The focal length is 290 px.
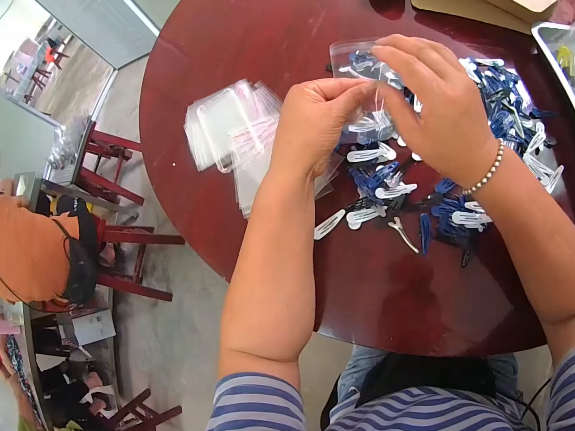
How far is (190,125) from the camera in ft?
1.399

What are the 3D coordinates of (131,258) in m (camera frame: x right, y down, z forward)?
(-1.097, 0.283, 1.748)

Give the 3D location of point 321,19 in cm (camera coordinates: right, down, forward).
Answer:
(3.9, -34.1, 41.2)

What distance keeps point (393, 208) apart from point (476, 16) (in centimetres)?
37.6

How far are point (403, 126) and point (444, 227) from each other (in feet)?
0.448

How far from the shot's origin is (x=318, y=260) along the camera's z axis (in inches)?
13.11

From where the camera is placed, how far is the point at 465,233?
0.879 ft

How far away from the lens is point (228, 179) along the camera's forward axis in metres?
0.394

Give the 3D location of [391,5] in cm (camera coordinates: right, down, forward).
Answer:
(16.1, -38.5, 38.8)

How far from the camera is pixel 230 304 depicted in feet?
0.908

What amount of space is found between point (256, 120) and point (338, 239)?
0.689 ft

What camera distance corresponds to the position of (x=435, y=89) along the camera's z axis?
16.8cm

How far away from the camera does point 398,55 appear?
183mm

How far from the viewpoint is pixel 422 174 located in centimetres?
29.8

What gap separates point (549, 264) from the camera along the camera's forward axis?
16.4 cm
